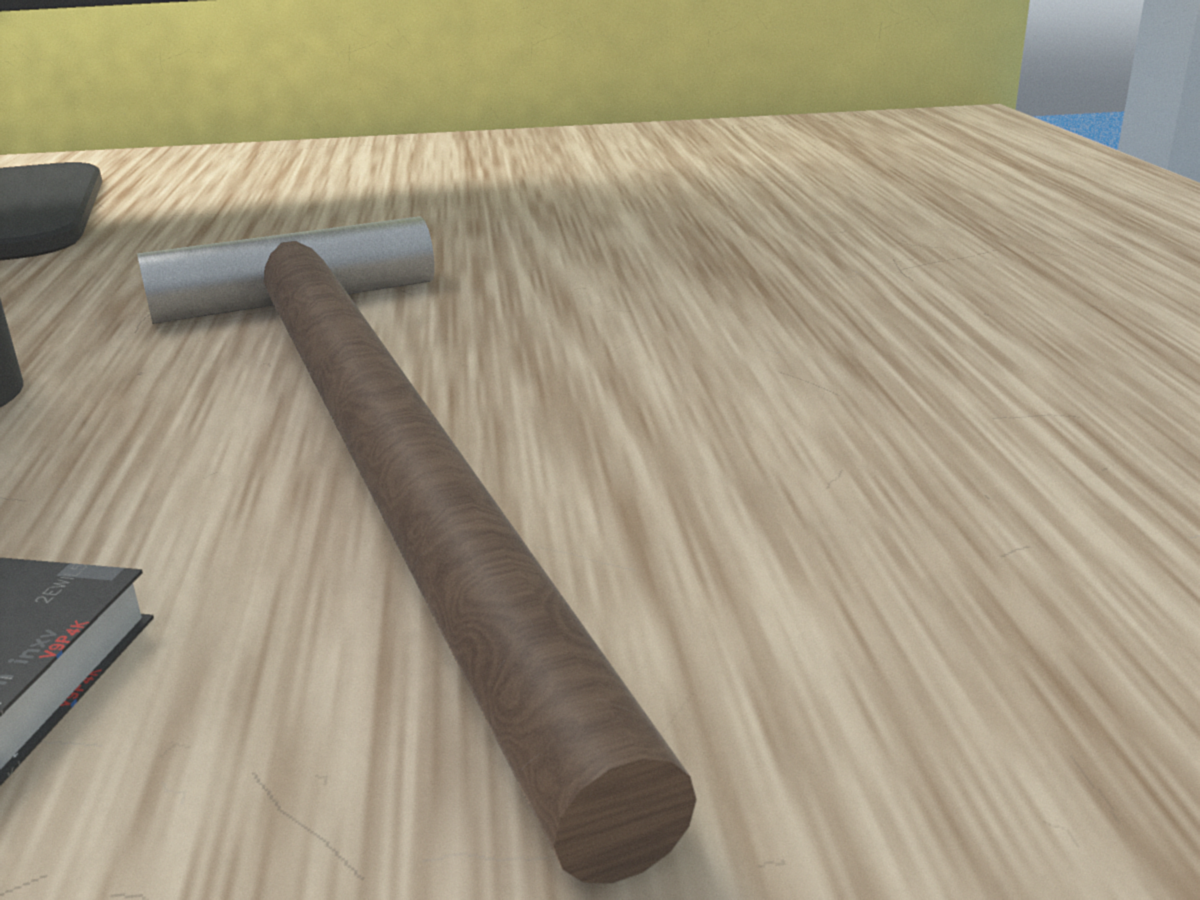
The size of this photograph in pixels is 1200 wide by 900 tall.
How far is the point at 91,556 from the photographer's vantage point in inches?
11.17

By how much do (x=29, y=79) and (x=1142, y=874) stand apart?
2.478 ft

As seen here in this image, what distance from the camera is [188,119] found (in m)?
0.735

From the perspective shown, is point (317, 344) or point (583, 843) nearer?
point (583, 843)

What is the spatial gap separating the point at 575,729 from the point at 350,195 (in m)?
0.481

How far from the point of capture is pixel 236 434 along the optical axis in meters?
0.345

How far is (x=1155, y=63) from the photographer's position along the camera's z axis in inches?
88.29

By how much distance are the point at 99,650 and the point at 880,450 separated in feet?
0.685

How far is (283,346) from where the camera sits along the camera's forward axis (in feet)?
1.347

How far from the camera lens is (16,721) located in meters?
0.217

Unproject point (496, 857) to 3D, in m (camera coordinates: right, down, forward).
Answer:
(-0.018, 0.069, 0.193)

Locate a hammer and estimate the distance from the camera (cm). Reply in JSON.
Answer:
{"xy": [455, 543], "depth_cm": 23.8}

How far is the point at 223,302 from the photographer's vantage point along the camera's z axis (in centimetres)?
43.4

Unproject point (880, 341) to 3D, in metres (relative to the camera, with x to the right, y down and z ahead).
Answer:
(0.099, -0.038, 0.399)

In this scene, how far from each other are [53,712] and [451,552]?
86 millimetres

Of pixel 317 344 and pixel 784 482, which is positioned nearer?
pixel 784 482

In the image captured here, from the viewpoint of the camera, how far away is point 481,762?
0.213m

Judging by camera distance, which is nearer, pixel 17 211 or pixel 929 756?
pixel 929 756
